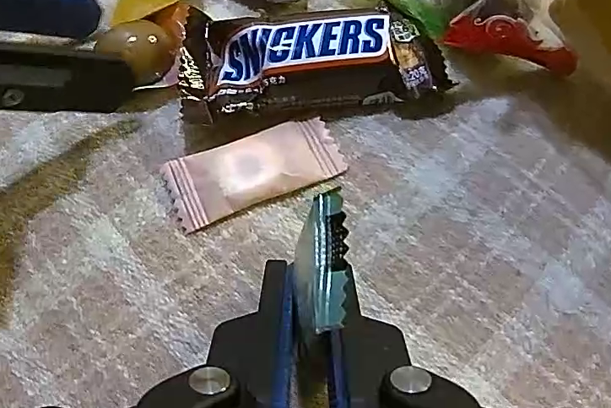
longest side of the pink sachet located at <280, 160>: 0.049 m
